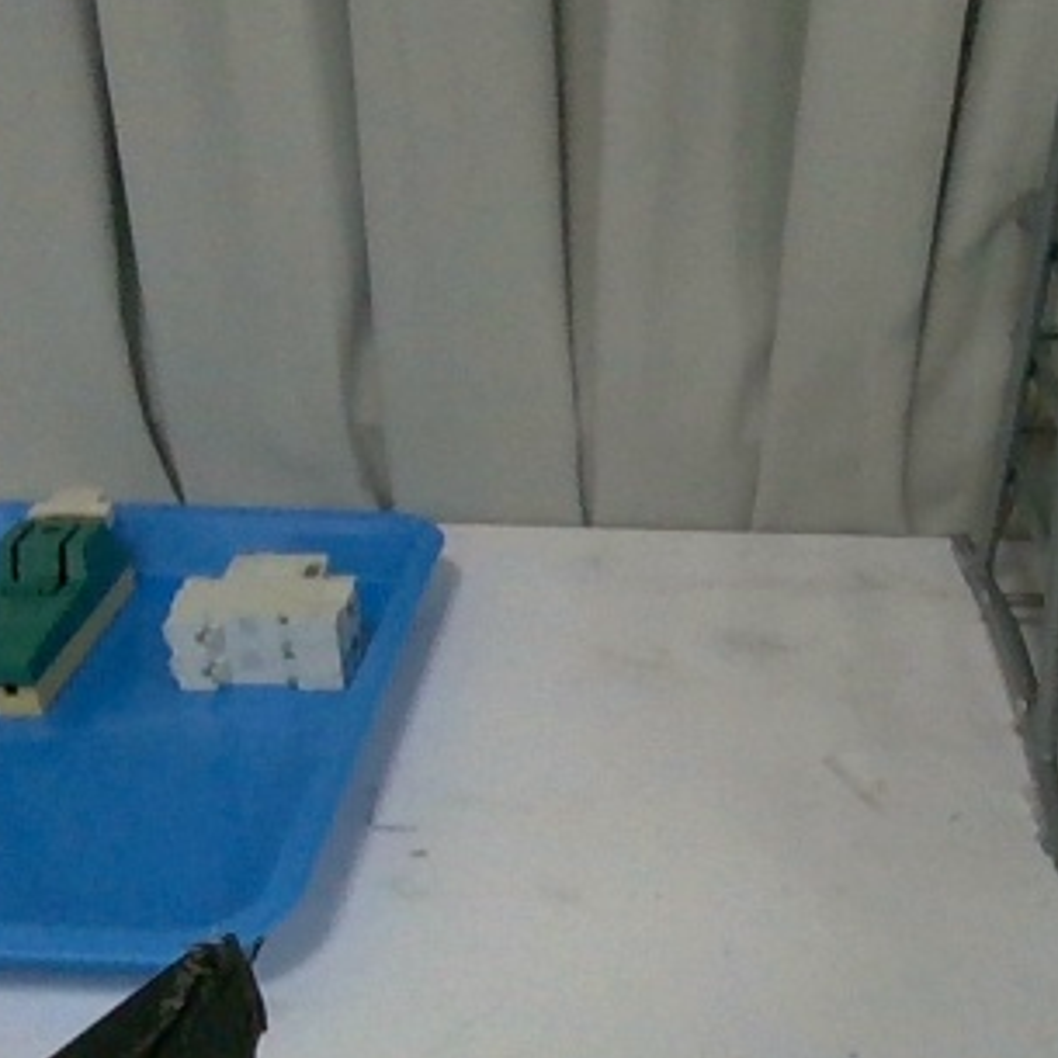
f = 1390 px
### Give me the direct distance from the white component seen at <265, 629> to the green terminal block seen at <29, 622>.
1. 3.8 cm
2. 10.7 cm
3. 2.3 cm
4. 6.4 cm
2.

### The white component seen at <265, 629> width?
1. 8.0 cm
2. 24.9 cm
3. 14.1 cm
1.

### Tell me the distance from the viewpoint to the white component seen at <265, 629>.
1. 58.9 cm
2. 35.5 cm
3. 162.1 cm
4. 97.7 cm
1.

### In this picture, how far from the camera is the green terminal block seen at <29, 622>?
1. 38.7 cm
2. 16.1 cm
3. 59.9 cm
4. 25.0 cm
3.

